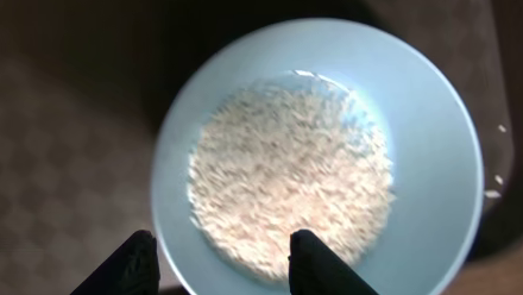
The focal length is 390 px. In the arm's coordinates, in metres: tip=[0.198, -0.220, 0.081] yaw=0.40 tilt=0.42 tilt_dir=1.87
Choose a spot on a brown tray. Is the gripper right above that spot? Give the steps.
Brown tray: pixel (32, 58)
Where the gripper would land: (209, 185)
Gap right in the picture ≈ -0.082 m
Gap up in the picture ≈ 0.055 m
Picture right, in the arm's axes = (cos(yaw), sin(yaw)) = (cos(0.40), sin(0.40)) = (0.921, 0.389)
Picture up, in the arm's axes = (-sin(yaw), cos(yaw)) = (-0.389, 0.921)
Move = gap right * picture right + gap up * picture up = -0.082 * (0.921, 0.389) + 0.055 * (-0.389, 0.921) = (-0.097, 0.019) m
Goal = tip + move = (0.198, -0.220) + (-0.097, 0.019) = (0.101, -0.201) m
Length of the move = sqrt((-0.097)^2 + 0.019^2) = 0.099 m
Lined up (within 0.02 m)? 0.099 >= 0.02, so no
